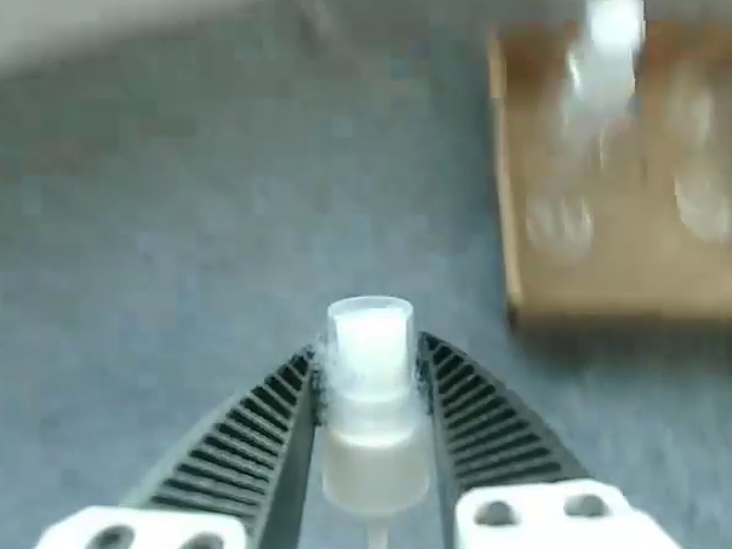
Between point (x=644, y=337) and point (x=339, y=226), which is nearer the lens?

point (x=644, y=337)

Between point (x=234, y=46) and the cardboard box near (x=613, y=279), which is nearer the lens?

cardboard box near (x=613, y=279)

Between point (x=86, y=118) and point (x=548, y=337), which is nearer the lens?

point (x=548, y=337)

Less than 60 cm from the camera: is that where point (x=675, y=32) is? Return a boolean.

True

